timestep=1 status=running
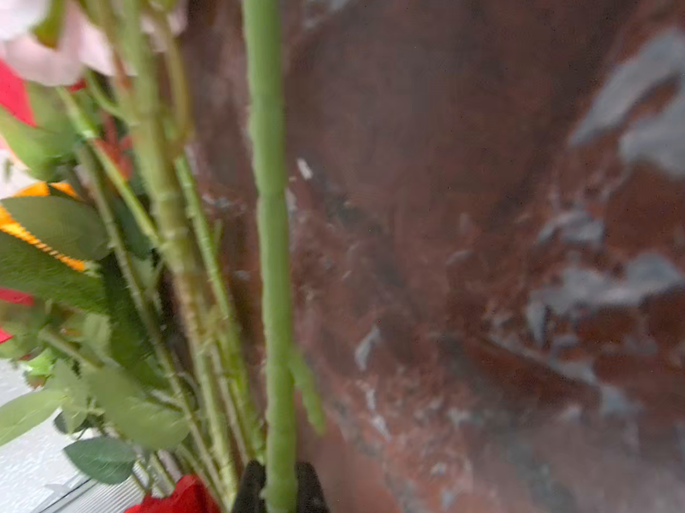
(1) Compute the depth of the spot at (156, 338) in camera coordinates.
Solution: 15.4cm
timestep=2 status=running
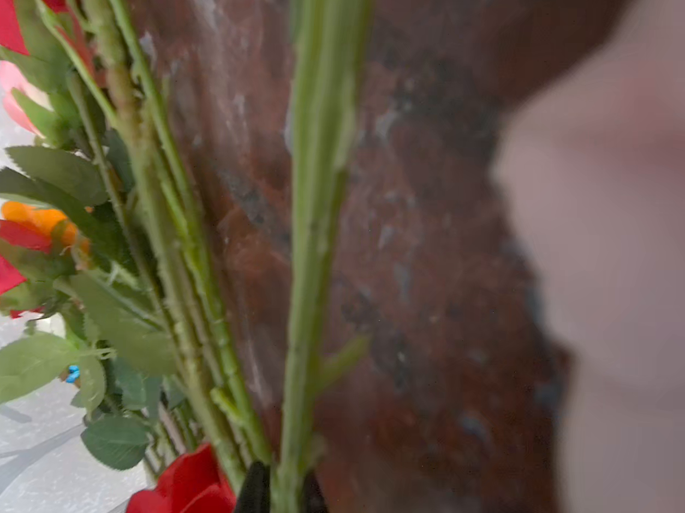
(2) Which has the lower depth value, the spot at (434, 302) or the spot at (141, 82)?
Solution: the spot at (434, 302)
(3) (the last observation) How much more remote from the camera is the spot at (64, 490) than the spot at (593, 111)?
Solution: 45.6cm
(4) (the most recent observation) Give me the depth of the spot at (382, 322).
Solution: 8.0cm
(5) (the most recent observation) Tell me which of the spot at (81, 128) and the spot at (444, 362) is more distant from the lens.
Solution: the spot at (81, 128)
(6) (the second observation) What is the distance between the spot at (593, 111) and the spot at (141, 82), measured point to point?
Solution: 12.8cm
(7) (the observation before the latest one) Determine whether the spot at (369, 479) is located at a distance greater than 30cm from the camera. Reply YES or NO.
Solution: NO
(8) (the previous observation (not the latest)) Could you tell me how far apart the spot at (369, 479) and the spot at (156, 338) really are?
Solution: 10.3cm
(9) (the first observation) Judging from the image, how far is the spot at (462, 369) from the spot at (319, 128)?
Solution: 6.4cm
